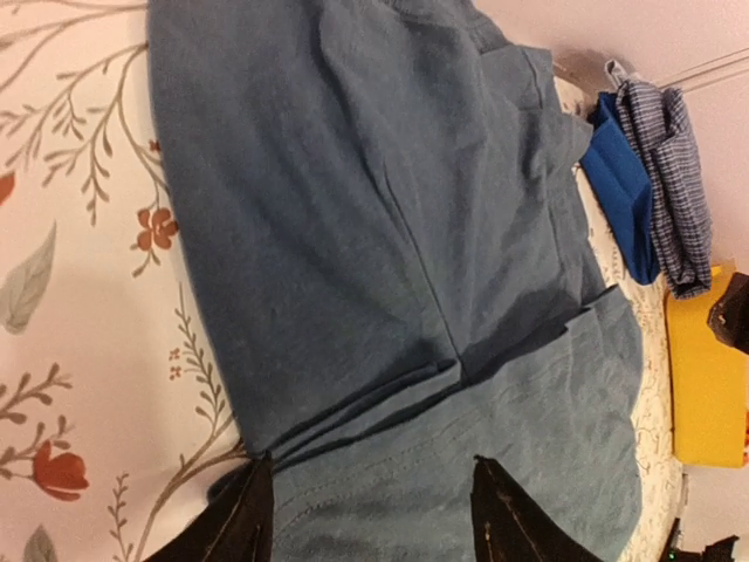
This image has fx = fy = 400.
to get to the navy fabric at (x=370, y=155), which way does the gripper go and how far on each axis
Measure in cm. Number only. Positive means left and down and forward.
0.1, -6.7, 8.0
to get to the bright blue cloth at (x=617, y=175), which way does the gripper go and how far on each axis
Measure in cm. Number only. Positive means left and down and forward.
-21.5, -3.9, 24.6
